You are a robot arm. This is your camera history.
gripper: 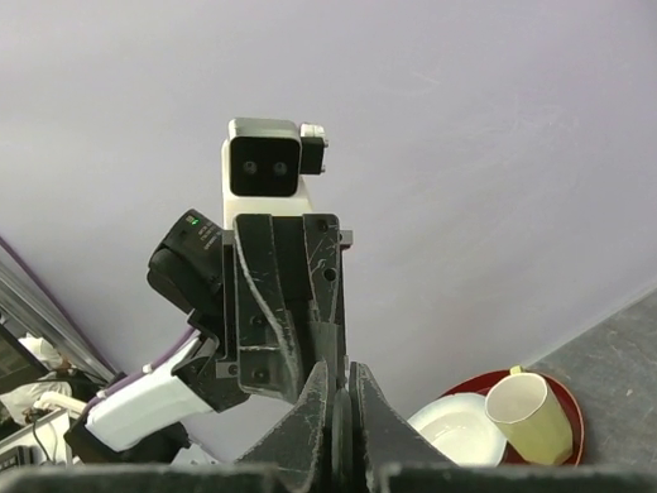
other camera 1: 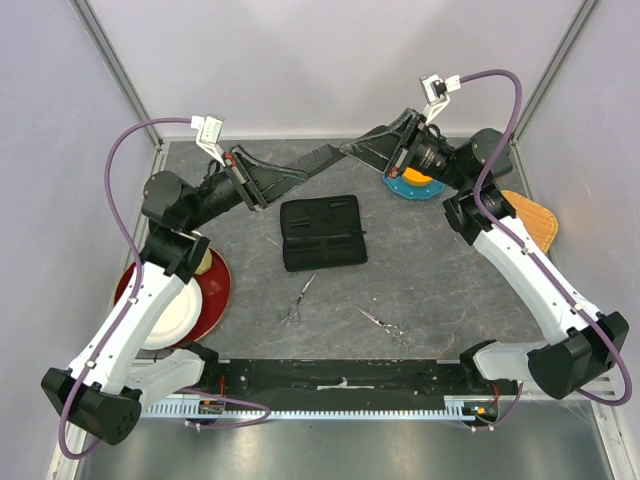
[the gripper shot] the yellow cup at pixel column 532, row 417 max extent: 126 mm
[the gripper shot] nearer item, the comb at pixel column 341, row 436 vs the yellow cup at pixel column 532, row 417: the comb
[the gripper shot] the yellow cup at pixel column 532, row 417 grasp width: 79 mm
